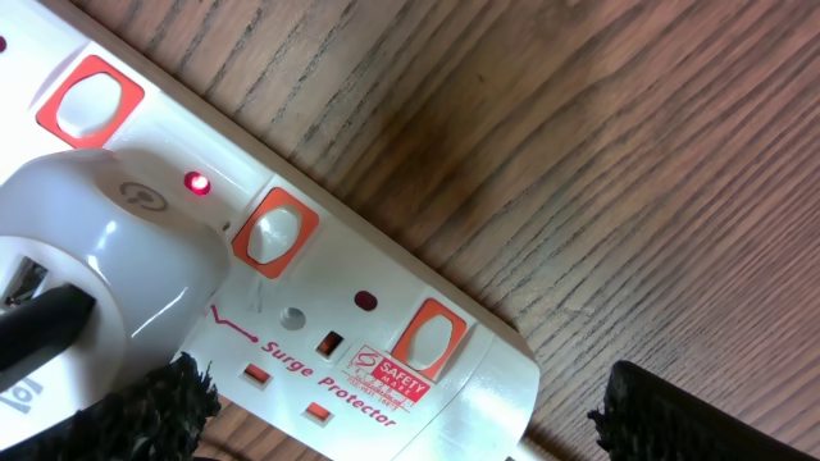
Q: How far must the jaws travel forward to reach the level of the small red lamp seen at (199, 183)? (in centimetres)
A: Around 3.2 centimetres.
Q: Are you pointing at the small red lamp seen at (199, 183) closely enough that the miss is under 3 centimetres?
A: No.
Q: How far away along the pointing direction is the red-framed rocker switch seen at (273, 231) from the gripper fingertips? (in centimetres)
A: Around 3.1 centimetres.
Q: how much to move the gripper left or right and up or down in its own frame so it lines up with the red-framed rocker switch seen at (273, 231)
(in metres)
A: 0.036 metres to the left, 0.023 metres up.
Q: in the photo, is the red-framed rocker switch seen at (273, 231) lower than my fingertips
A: No.
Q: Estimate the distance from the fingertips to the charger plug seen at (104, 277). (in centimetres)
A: Around 6.4 centimetres.
